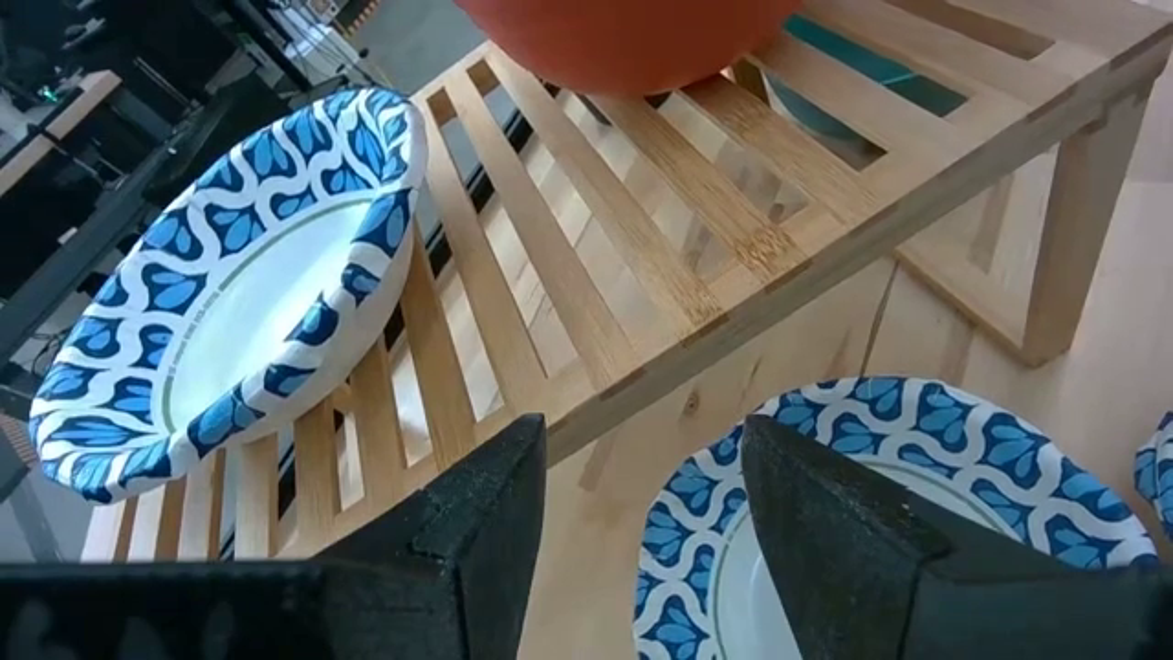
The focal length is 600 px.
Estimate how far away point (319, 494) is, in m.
0.192
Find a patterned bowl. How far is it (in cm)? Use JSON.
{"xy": [233, 319], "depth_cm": 27.3}
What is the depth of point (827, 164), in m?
0.176
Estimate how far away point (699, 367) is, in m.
0.177
